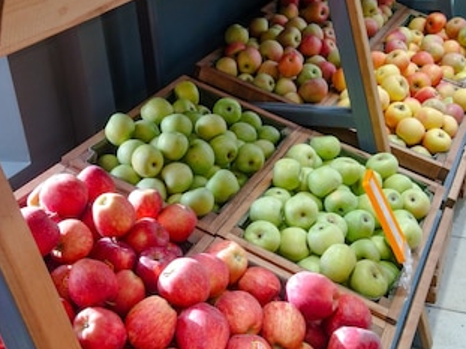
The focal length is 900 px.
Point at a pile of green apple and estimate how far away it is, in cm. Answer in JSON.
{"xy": [336, 214], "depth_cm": 160.0}
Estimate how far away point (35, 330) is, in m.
0.777
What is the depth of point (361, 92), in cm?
181.9
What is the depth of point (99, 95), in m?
1.772
